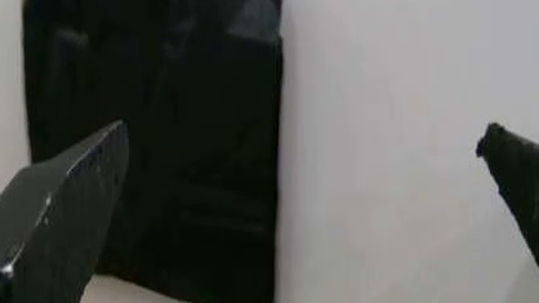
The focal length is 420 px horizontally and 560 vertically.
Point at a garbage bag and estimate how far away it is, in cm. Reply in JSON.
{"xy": [152, 1], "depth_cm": 44.9}
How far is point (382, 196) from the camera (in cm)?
49.9
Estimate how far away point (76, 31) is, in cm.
47.5
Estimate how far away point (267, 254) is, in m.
0.49
